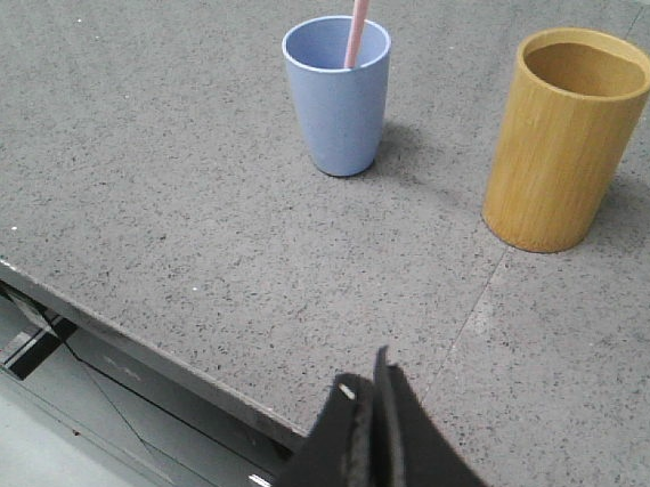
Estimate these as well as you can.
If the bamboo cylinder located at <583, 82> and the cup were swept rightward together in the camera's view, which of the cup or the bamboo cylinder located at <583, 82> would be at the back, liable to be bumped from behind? The cup
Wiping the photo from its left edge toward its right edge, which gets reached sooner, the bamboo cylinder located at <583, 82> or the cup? The cup
